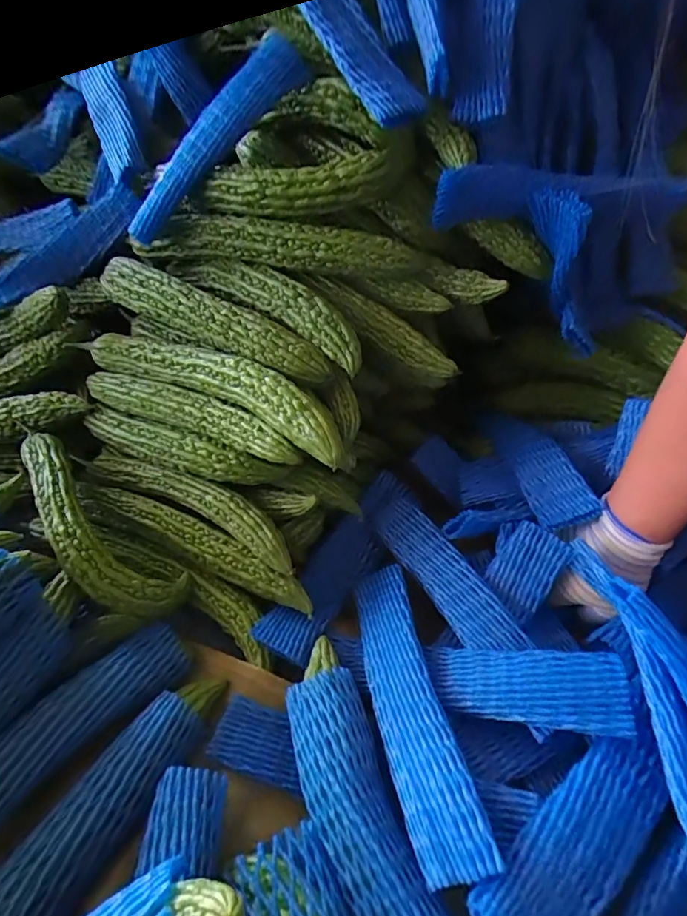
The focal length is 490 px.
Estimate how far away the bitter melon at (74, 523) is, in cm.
47.7
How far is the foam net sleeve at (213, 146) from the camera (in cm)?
50.0
